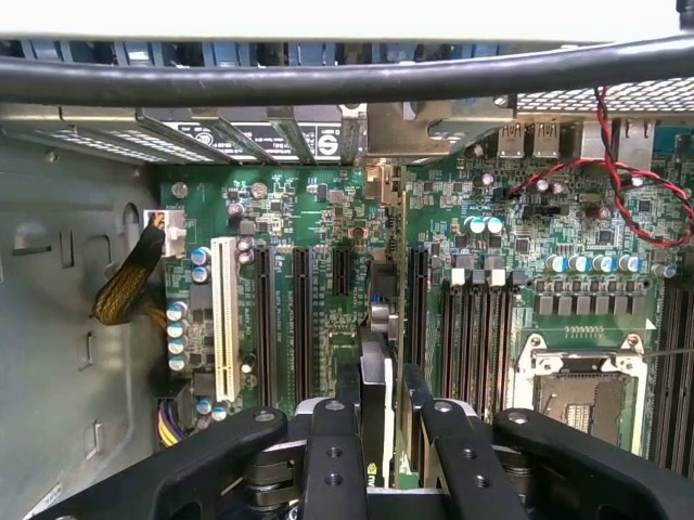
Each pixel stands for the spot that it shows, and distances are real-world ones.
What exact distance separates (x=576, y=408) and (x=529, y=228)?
0.11 m

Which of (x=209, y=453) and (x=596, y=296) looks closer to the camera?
(x=209, y=453)

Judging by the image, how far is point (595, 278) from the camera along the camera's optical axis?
232mm

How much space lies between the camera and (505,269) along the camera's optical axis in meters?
0.23

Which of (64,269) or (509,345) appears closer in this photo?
(64,269)

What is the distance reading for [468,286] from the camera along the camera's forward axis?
0.22m

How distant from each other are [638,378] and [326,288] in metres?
0.18

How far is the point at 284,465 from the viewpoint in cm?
9.6

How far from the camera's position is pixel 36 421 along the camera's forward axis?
14.5cm

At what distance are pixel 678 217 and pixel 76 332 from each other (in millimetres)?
299

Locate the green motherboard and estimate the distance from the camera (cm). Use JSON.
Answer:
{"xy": [316, 207], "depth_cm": 22.7}

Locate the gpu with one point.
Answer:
[374,363]

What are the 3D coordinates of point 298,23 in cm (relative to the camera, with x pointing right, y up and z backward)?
(-0.8, 4.1, -7.2)

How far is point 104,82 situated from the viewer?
73 millimetres

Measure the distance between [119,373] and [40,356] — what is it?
0.184 feet

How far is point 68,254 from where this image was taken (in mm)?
162

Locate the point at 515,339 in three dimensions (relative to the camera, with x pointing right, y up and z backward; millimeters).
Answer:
(94, -42, -236)

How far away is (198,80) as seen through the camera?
7.4 centimetres
